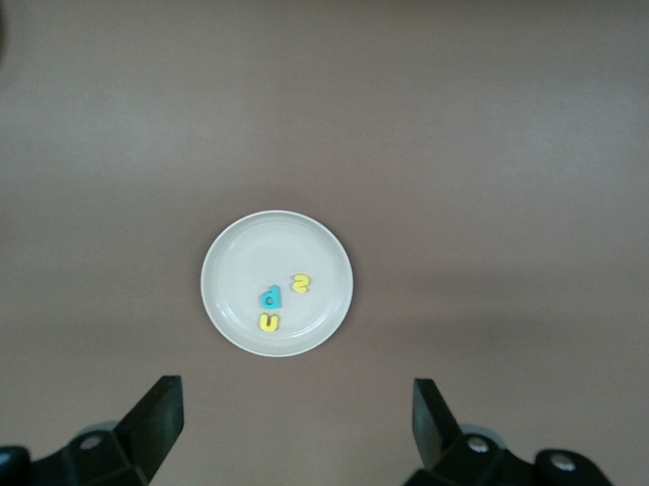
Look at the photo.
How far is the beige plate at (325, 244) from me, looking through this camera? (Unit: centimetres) 52.0 cm
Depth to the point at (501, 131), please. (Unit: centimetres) 52.0 cm
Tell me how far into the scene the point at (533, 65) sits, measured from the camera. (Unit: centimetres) 50.9 cm
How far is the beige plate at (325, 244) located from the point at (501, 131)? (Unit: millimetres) 279 mm
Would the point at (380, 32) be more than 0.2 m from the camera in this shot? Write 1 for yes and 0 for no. 1
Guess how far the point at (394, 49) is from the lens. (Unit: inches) 19.8 in
